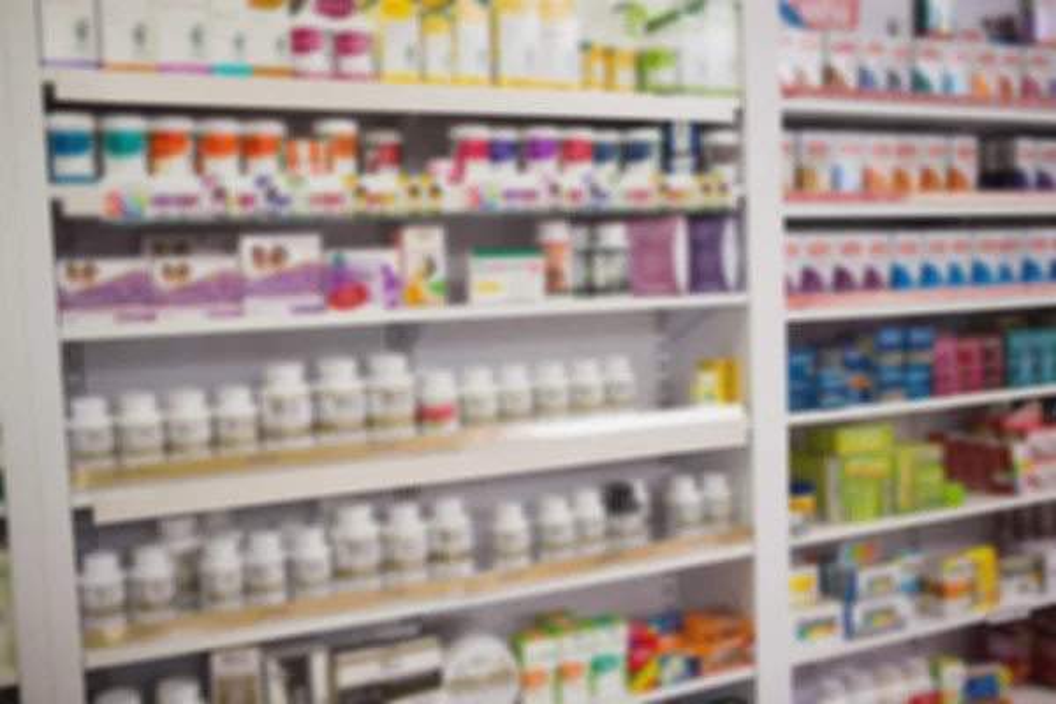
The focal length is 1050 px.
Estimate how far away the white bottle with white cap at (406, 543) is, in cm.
269.5
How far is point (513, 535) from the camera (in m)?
2.816
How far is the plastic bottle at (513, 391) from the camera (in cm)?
282.5
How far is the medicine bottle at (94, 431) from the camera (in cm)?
240.4
